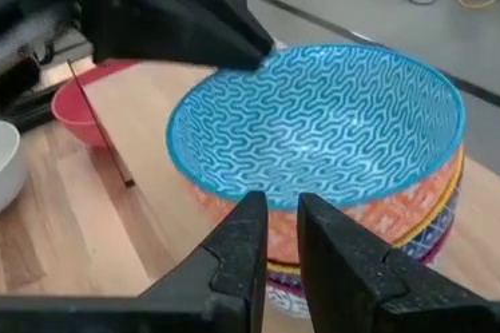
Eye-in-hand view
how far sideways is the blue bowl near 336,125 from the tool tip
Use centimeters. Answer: Looks like 4.0 cm to the right.
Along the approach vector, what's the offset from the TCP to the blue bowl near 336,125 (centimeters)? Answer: Approx. 11.5 cm.
